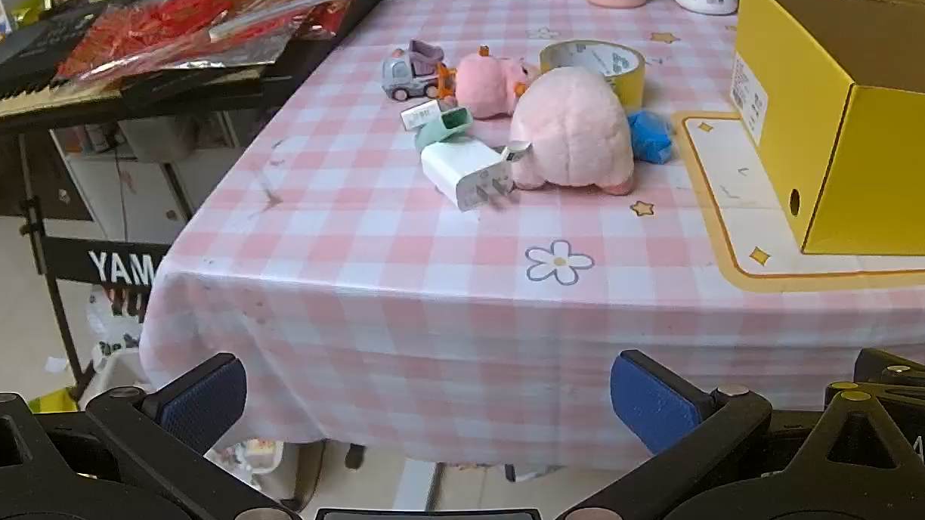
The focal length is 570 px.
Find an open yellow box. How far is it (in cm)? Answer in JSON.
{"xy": [883, 123], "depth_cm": 23.3}
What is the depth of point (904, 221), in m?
0.266
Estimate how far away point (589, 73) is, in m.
0.356
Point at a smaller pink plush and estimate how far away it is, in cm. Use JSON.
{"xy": [486, 82], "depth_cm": 44.3}
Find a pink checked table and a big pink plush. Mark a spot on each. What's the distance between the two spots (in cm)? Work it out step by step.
Pink checked table: at (354, 244), depth ≈ 36.3 cm
Big pink plush: at (573, 131), depth ≈ 33.1 cm
Gap in the image plane ≈ 15.2 cm
Depth gap = 36.3 - 33.1 = 3.2 cm
Straight-line distance = √(gap in the image plane² + depth gap²) = √(15.2² + 3.2²) = 15.5 cm
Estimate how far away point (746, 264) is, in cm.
30.4
